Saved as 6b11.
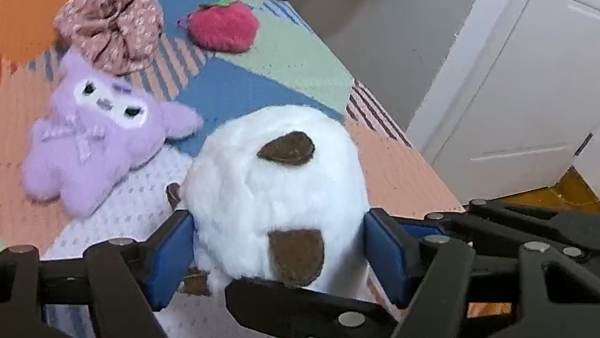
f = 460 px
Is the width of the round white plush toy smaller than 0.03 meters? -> no
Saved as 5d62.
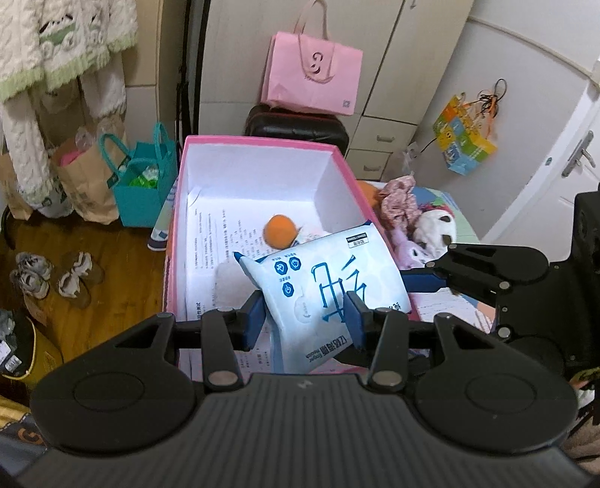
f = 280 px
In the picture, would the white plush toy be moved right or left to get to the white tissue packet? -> left
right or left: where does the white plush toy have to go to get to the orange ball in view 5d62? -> left
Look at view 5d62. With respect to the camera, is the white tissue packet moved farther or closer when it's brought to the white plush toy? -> farther
